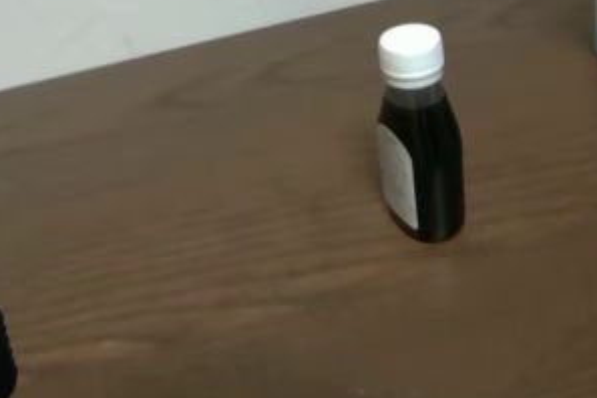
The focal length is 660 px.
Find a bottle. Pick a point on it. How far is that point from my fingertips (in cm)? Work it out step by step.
Where the fingertips would meet: pixel (297, 336), depth ≈ 9.5 cm
Bottle: pixel (417, 133), depth ≈ 31.3 cm
Forward = object depth - fingertip depth = 31.3 - 9.5 = 21.8 cm
Right of the fingertips ≈ 5.5 cm
Down from the fingertips ≈ -2.0 cm
Distance = √(forward² + right² + down²) = √(21.8² + 5.5² + (-2.0)²) = 22.6 cm
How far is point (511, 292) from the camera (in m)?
0.31
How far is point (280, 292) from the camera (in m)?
0.33
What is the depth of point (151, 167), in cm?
45.3
